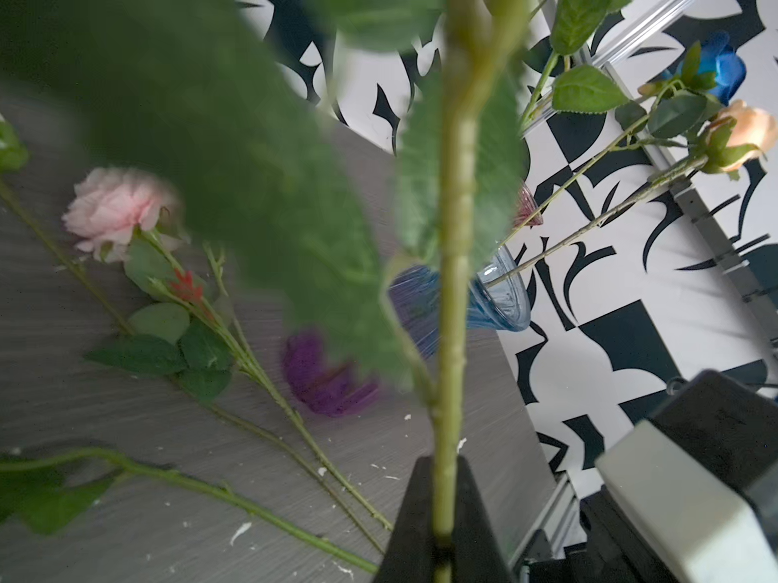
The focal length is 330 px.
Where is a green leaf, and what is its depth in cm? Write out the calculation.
Position in the image: (144, 354)
Edge pixels: (134, 372), (137, 334)
Apparent size = √((137 − 134)² + (372 − 334)²) = 38 px
Actual size ≈ 2.7 cm
Distance from the camera = focal length × actual size / apparent size = 330 × 2.7 / 38 = 23.4 cm
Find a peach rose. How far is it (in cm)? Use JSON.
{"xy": [121, 196], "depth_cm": 22.5}
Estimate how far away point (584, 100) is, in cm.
21.5
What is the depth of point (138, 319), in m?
0.243
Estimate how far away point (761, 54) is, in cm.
61.7
